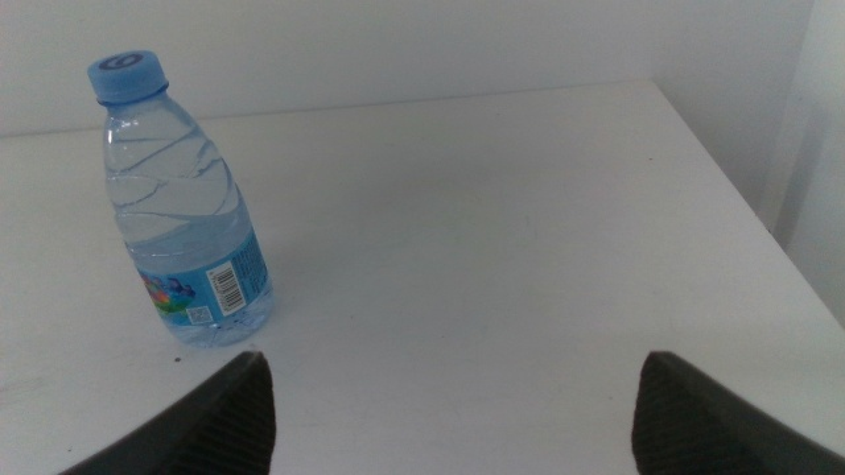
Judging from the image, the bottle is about 16.4 centimeters long.
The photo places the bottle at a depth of 29.8 centimeters.
